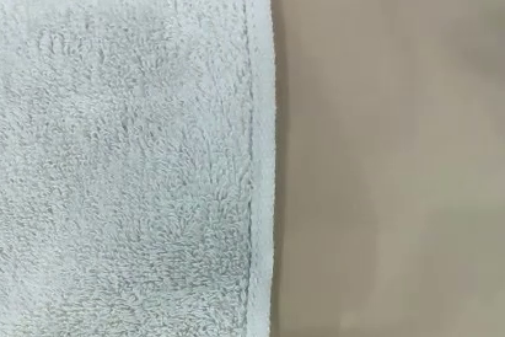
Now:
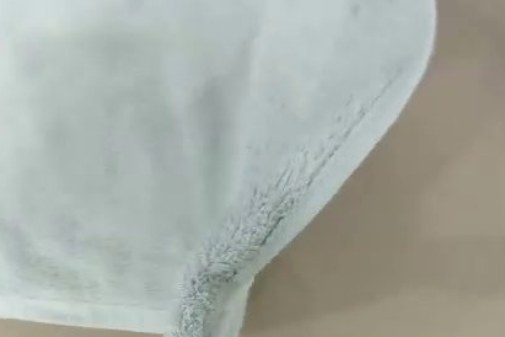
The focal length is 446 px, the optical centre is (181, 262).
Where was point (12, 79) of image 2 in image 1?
out of view
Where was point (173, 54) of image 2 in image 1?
out of view
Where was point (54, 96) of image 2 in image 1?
out of view
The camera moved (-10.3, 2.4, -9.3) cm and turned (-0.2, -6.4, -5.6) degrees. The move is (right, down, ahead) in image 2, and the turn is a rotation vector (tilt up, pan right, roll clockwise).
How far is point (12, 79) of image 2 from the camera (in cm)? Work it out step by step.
Match in image 1: out of view, so can't triangulate
Estimated depth: about 24.5 cm
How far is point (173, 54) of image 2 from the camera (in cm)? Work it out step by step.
Match in image 1: out of view, so can't triangulate
Estimated depth: about 22.3 cm
